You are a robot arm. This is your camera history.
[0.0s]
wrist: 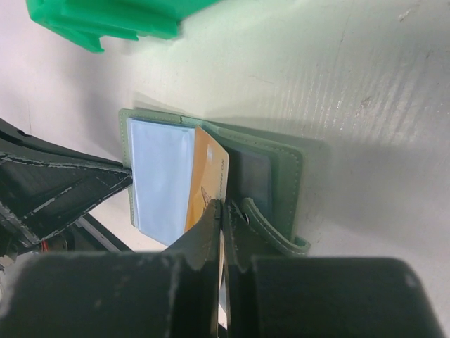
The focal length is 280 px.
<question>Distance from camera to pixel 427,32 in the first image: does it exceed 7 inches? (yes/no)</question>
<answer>no</answer>
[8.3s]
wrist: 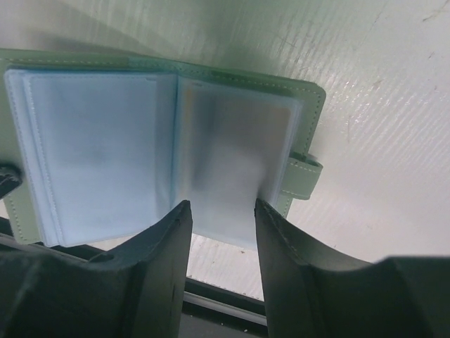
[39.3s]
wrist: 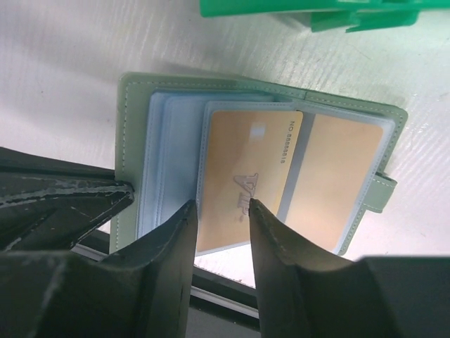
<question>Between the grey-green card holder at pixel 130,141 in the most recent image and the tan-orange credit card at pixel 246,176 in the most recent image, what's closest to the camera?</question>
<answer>The grey-green card holder is closest.</answer>
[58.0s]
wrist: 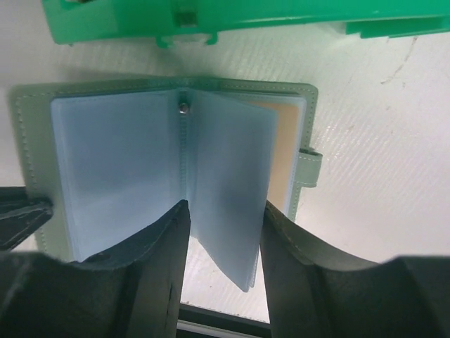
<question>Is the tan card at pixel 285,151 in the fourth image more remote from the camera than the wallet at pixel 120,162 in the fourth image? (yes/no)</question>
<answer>yes</answer>
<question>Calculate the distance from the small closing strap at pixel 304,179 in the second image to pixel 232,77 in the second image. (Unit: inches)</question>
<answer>Around 2.8 inches, point to point.</answer>
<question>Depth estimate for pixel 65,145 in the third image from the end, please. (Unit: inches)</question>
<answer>4.7 inches from the camera.</answer>
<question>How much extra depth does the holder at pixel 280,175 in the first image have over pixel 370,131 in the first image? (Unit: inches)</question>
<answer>About 1.1 inches.</answer>
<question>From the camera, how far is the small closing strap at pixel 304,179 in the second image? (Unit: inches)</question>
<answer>About 6.2 inches.</answer>
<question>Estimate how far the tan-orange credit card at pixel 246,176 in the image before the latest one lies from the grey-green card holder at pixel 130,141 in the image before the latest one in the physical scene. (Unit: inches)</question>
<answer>Looks like 2.7 inches.</answer>
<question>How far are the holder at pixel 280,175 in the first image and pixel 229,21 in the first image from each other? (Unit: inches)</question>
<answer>3.7 inches or so.</answer>
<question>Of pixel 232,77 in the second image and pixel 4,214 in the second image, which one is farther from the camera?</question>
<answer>Pixel 4,214 in the second image, by depth.</answer>
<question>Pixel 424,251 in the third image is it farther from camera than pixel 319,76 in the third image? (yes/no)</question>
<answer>yes</answer>
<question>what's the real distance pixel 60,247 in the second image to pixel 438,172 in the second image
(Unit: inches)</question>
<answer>About 10.4 inches.</answer>
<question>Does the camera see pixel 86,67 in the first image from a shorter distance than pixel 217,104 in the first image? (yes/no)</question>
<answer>no</answer>
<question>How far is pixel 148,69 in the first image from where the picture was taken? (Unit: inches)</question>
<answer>8.1 inches from the camera.</answer>
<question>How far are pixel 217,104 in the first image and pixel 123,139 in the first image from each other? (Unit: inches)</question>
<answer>approx 4.2 inches</answer>
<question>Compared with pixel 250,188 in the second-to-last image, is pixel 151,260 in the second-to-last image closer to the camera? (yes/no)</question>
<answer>yes</answer>
